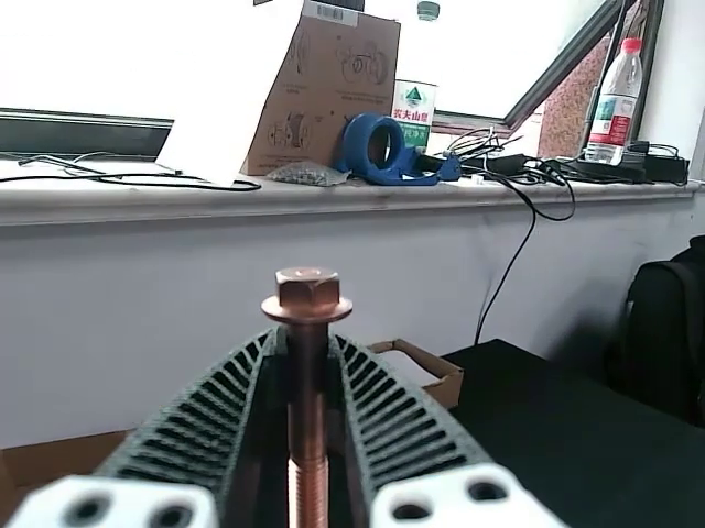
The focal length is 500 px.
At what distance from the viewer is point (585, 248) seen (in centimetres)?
101.3

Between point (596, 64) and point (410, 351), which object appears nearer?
point (410, 351)

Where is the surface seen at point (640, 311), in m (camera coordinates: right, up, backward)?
(0.603, -0.091, -1.039)

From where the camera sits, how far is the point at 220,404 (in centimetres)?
10.2

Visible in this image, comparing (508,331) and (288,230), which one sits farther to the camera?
(508,331)

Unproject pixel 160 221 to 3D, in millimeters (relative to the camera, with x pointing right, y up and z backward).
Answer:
(-189, 46, -494)

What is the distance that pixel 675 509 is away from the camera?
0.561 meters

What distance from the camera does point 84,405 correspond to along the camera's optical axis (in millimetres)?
482

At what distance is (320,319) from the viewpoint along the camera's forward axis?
121mm

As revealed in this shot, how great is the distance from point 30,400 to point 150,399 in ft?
0.353

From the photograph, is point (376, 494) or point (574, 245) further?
point (574, 245)

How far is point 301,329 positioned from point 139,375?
1.463 ft

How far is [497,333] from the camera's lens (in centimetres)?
91.7

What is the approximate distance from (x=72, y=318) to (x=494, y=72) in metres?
0.914

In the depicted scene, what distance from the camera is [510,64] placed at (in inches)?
41.35

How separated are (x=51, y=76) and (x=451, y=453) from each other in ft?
2.407

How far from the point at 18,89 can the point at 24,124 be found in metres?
0.045

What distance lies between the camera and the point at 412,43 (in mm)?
895

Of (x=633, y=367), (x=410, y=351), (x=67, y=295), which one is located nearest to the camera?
(x=67, y=295)

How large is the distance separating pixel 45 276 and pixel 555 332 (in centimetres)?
92.4

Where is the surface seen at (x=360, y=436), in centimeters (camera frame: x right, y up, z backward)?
(0.2, -3.1, -9.0)

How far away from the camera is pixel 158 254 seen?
0.498m

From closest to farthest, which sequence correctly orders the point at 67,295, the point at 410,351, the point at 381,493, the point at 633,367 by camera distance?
the point at 381,493
the point at 67,295
the point at 410,351
the point at 633,367
